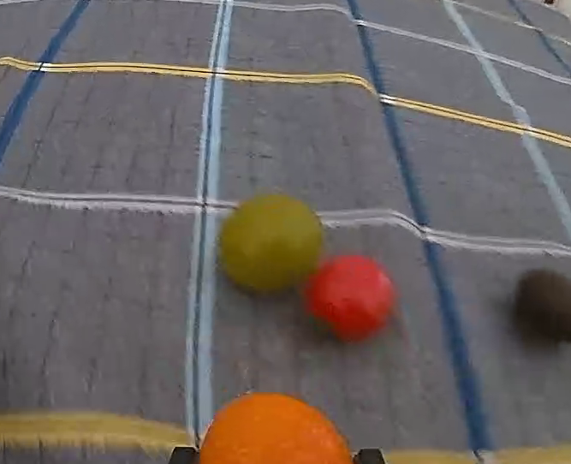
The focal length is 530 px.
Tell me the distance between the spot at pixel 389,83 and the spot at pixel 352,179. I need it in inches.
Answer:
4.2 inches
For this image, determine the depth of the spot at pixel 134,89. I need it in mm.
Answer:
277 millimeters
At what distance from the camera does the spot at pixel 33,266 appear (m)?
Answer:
0.189 meters
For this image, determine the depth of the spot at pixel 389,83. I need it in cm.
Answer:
32.7 centimeters
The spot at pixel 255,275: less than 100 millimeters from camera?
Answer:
no
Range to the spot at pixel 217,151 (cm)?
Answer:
25.2 centimeters
